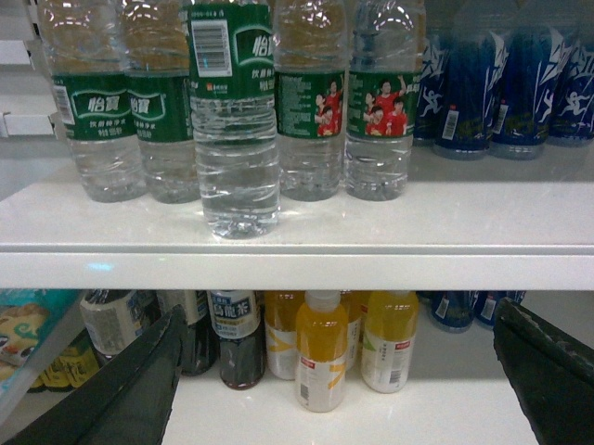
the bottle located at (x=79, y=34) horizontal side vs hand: Left.
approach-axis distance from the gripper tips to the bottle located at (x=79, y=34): 0.252 meters.
